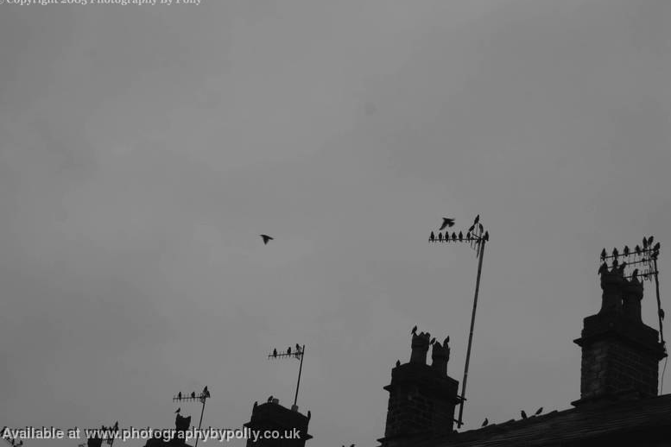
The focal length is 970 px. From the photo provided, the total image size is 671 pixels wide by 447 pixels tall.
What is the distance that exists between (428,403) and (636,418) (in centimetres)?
852

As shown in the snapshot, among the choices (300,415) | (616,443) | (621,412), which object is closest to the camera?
(616,443)

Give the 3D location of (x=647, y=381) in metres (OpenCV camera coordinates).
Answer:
(6.11, 3.10, 18.96)

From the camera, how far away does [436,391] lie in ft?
71.2

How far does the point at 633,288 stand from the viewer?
19828 millimetres

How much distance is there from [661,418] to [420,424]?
31.5 ft

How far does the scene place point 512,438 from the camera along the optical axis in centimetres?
1541

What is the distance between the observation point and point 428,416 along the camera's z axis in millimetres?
21566

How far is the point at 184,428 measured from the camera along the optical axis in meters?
27.9

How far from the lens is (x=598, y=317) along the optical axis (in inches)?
749

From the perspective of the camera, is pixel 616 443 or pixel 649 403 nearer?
pixel 616 443

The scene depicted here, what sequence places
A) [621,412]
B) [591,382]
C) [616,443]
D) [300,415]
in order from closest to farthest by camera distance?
[616,443], [621,412], [591,382], [300,415]

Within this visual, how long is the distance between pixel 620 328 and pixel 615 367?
78 cm

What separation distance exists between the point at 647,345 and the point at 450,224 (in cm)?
730

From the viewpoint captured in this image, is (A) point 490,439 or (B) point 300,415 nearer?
(A) point 490,439

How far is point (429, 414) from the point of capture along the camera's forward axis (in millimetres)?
21597

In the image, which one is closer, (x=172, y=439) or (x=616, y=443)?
(x=616, y=443)

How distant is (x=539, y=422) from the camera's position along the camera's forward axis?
56.5 ft

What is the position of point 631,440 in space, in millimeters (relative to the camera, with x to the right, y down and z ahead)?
(3702, 2714, 12096)

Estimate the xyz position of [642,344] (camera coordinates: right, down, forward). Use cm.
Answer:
(598, 237, 1888)

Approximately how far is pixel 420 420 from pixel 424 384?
795 millimetres

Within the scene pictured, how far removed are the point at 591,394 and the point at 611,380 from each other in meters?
0.48

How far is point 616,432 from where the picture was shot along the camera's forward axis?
39.9 feet
